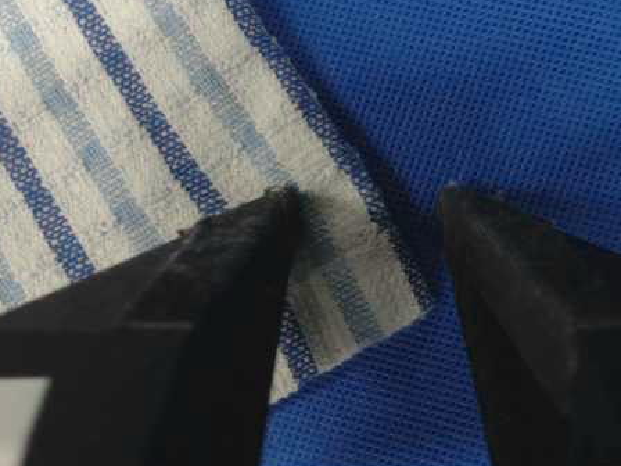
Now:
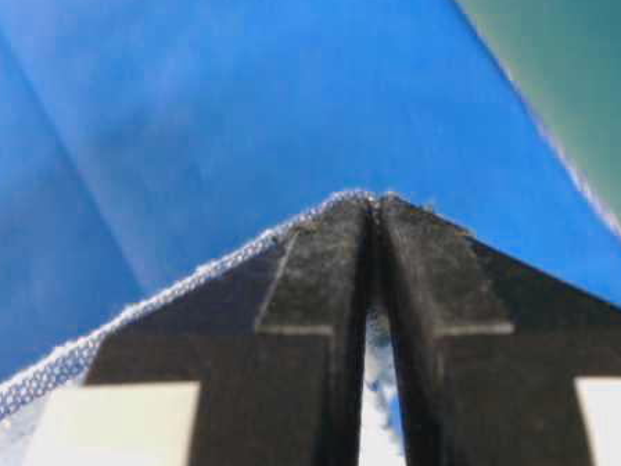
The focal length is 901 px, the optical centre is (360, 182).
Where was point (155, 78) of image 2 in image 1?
out of view
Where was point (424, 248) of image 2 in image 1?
on the gripper
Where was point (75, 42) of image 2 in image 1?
out of view
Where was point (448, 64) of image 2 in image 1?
out of view
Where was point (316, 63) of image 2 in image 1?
out of view
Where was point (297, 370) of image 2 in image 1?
on the gripper
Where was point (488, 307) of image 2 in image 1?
on the gripper
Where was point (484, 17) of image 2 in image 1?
out of view
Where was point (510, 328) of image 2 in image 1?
on the gripper
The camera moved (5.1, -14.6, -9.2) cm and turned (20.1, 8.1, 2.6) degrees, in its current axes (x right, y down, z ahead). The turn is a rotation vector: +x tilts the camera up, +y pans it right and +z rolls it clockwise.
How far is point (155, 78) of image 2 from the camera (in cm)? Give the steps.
Same point in image 1: out of view, so can't triangulate
Depth by eye ≈ 35.1 cm
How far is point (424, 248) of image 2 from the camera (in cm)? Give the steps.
Same point in image 1: it moves with the camera, so can't triangulate
Depth by eye ≈ 11.9 cm
